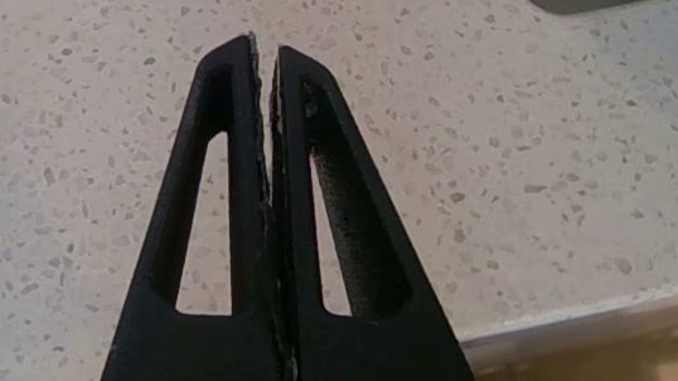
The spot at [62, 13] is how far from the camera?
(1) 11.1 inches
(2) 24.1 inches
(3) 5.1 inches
(1) 11.1 inches
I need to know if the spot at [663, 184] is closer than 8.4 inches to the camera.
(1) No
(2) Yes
(1) No
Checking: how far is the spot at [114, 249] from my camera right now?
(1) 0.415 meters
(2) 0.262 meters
(2) 0.262 meters
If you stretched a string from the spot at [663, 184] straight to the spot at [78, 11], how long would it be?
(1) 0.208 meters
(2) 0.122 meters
(1) 0.208 meters
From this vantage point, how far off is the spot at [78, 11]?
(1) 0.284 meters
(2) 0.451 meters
(1) 0.284 meters
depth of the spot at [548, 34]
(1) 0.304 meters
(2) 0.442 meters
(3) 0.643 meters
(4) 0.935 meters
(1) 0.304 meters
